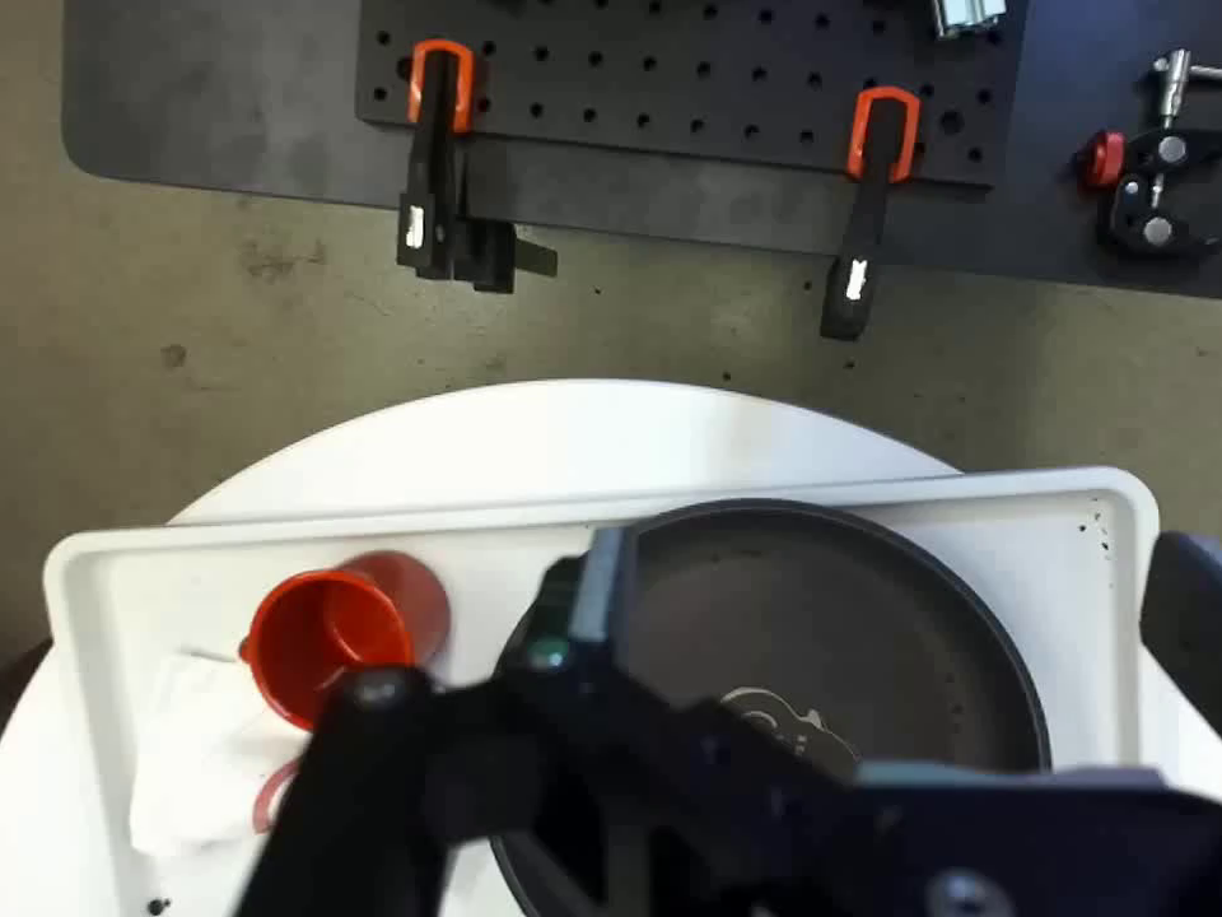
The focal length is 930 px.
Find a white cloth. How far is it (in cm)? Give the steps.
Pixel: (220, 746)
Edge pixels: (207, 843), (235, 662)
Size in pixels = √((235 − 207)² + (843 − 662)²) = 183 px
Real size ≈ 10.5 cm
Depth = focal length × real size ÷ size in pixels = 930 × 10.5 ÷ 183 = 53.4 cm
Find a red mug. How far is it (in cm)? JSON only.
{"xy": [357, 615], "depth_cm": 57.4}
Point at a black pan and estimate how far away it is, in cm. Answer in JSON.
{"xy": [803, 619], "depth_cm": 55.6}
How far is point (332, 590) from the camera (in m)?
0.560
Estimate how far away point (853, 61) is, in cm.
44.1
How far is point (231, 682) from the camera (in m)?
0.585
